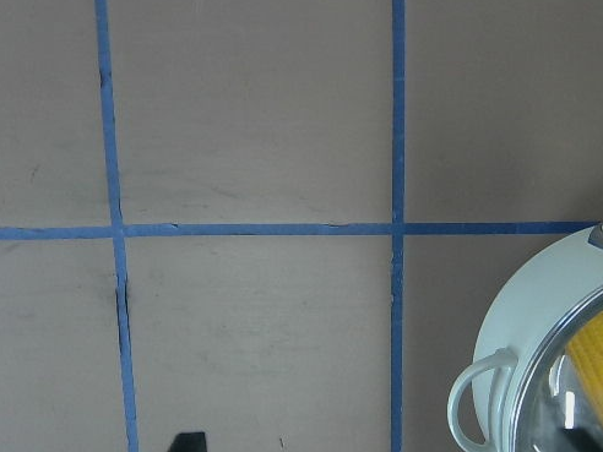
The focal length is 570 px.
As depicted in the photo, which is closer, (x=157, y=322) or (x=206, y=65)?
(x=206, y=65)

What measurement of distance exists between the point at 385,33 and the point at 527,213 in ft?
0.60

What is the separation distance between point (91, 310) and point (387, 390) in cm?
26.9

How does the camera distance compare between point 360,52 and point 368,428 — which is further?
point 368,428

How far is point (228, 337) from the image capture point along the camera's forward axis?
19.55 inches

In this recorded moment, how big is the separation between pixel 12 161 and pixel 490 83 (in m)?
0.40

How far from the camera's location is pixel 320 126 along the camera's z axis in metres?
0.46

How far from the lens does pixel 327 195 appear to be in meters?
0.47

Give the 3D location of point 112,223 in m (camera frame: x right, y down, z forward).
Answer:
(-0.161, -0.002, 0.494)

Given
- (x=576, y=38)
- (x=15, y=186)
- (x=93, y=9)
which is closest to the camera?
(x=576, y=38)

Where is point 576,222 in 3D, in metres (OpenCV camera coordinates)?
(0.223, -0.003, 0.448)

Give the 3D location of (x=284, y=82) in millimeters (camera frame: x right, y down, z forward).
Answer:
(-13, -115, 460)

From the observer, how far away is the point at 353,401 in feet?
1.61

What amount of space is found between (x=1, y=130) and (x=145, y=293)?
0.18 m

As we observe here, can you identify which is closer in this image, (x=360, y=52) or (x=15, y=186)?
(x=360, y=52)

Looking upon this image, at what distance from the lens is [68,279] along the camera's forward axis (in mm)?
507

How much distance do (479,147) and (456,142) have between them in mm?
19

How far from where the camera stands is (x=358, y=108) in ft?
1.50

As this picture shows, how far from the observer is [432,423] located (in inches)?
19.14

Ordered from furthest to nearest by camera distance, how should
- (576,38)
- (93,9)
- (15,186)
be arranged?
1. (15,186)
2. (93,9)
3. (576,38)

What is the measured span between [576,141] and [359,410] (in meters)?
0.29

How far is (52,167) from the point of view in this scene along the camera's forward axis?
1.620 ft

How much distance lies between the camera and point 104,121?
482 mm
